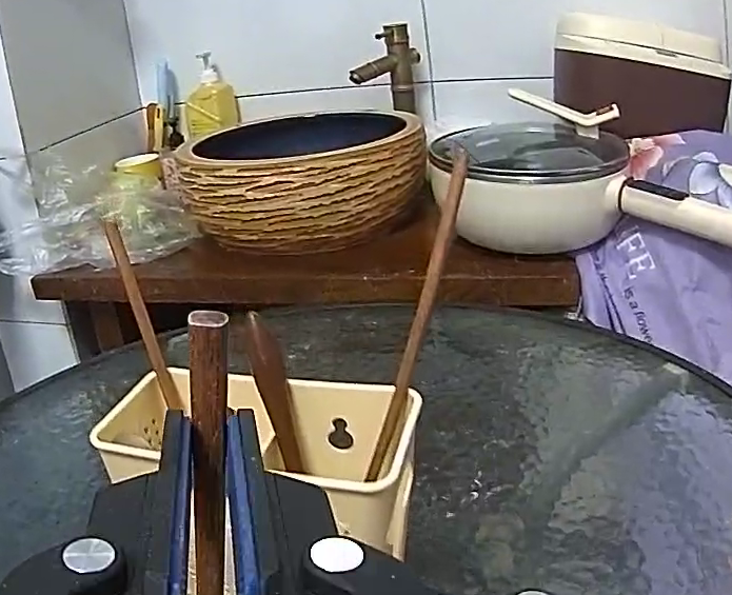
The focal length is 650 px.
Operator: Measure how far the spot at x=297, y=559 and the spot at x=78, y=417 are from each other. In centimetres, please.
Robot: 55.8 cm
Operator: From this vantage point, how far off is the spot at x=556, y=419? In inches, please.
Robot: 20.9 in
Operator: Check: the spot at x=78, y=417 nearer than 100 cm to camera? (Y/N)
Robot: Y
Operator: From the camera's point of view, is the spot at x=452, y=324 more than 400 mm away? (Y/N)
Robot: Y
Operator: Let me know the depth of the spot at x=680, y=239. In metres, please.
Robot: 0.724 m
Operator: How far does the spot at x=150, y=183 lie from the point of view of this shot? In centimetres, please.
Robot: 101.3 cm
